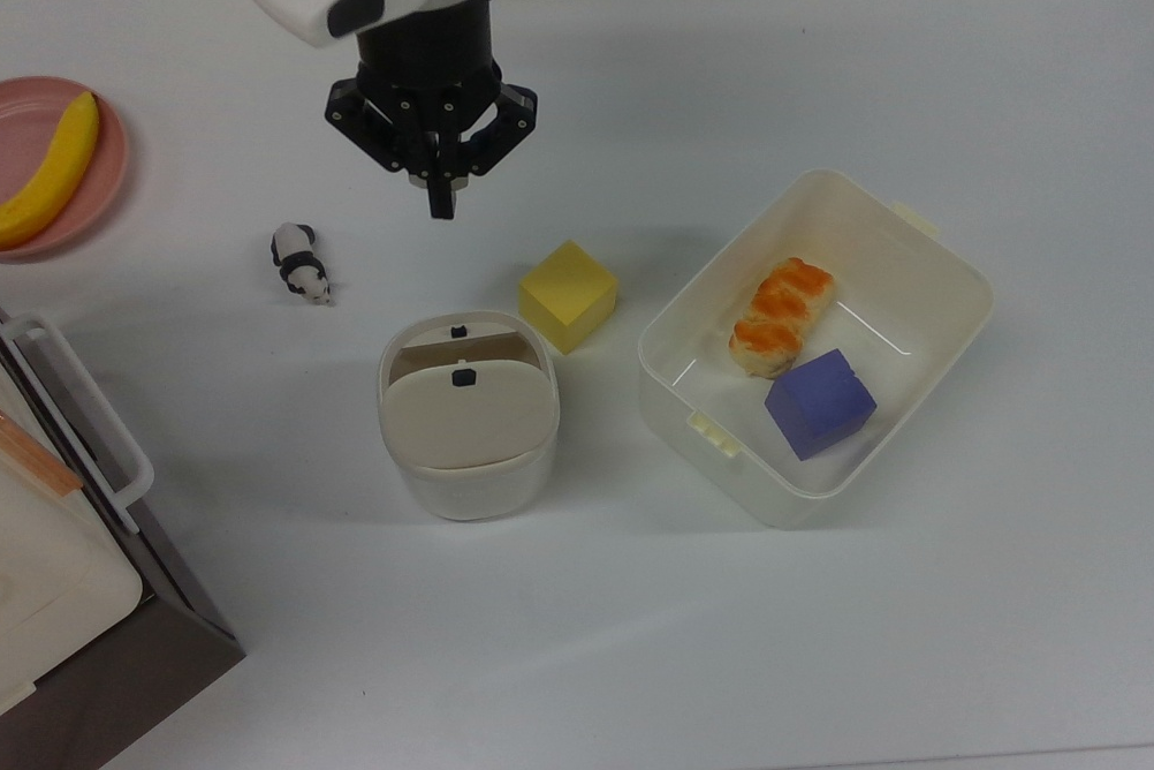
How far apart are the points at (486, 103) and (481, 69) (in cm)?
2.3
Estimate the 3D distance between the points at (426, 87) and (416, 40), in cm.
3.0
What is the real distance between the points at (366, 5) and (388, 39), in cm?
4.5
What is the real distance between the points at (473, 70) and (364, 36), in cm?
6.1
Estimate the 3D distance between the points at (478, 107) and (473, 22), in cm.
6.7
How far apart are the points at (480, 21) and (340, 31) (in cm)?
8.9
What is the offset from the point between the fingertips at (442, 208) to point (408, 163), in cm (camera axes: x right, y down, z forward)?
-1.7, -2.3, -4.0
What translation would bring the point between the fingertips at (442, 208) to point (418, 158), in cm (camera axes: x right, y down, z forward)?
-0.8, -2.3, -5.1
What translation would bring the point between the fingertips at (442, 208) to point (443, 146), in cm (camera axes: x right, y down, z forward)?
0.9, -2.7, -6.7
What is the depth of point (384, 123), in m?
0.640
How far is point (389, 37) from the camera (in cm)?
53.7
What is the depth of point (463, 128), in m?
0.617
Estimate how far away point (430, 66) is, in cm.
55.0
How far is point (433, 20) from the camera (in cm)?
52.9
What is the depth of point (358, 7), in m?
0.491
